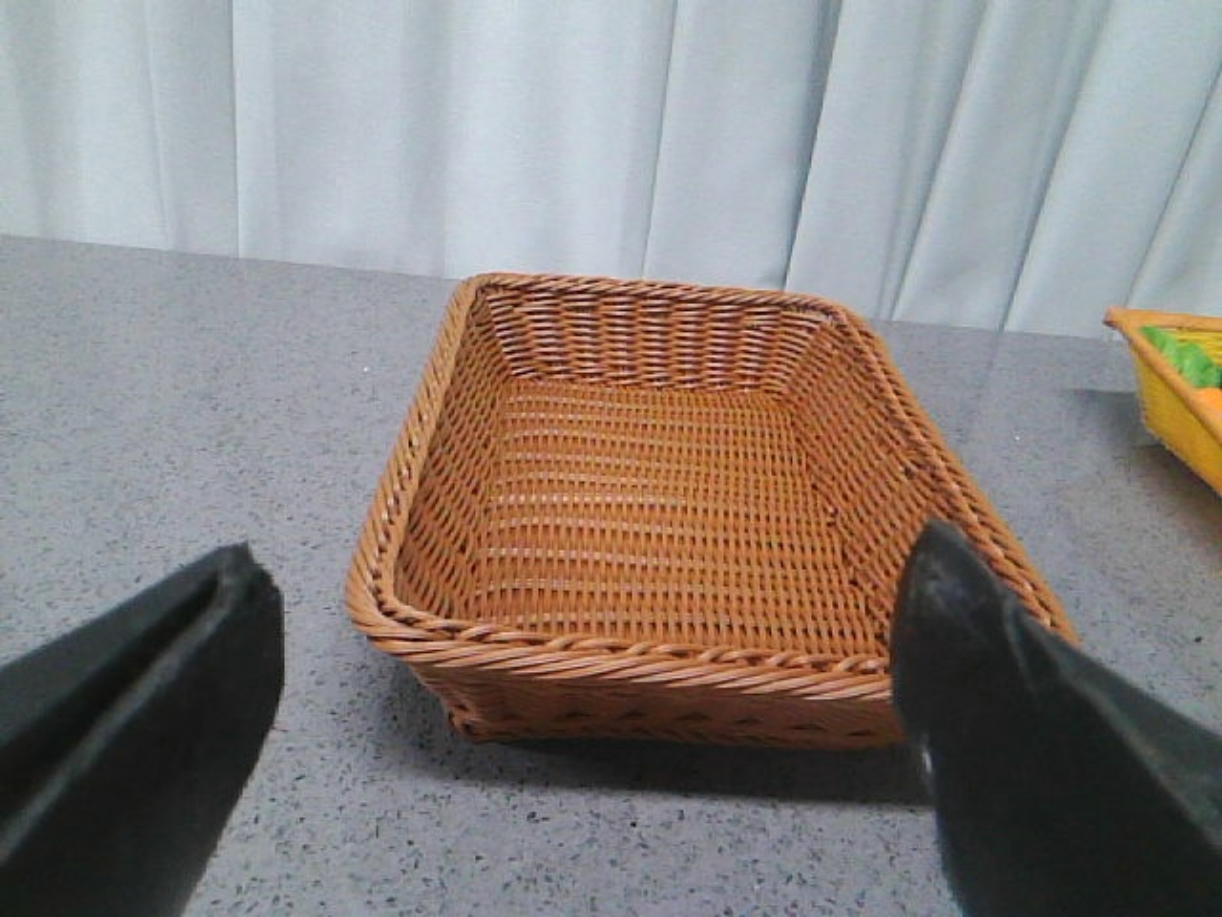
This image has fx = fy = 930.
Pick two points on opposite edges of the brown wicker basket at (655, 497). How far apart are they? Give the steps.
Physical size ≈ 24.4 cm
Edges: (373, 503), (999, 520)
Size in pixels = √((999 - 373)² + (520 - 503)²) = 626 px
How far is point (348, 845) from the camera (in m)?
0.290
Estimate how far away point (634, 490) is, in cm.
47.4
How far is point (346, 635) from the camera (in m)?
0.371
